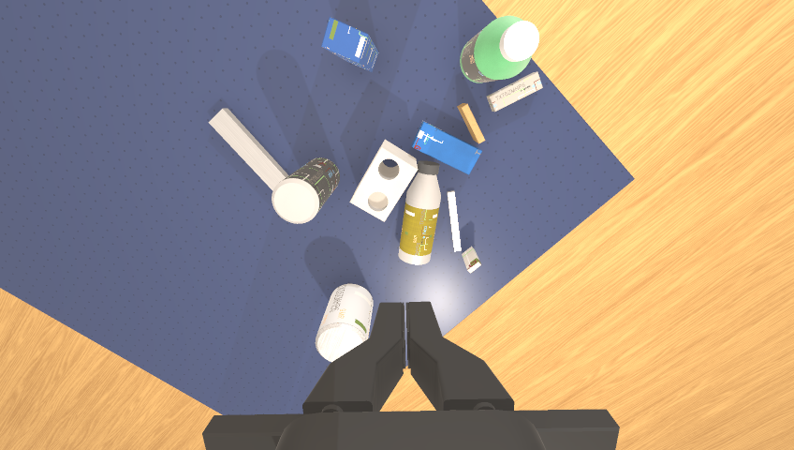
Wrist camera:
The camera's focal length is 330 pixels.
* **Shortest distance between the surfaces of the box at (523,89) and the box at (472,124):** 3 cm
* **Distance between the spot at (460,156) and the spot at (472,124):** 4 cm
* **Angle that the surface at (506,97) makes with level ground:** 0 deg
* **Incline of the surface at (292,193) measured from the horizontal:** 0 deg
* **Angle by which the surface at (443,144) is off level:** 0 deg
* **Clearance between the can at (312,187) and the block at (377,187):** 3 cm
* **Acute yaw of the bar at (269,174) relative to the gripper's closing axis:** 54 deg
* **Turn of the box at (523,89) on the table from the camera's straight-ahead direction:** 60 deg
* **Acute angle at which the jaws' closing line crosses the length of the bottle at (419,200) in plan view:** 81 deg
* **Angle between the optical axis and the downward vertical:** 22 deg
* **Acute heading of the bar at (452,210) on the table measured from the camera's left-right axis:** 80 deg
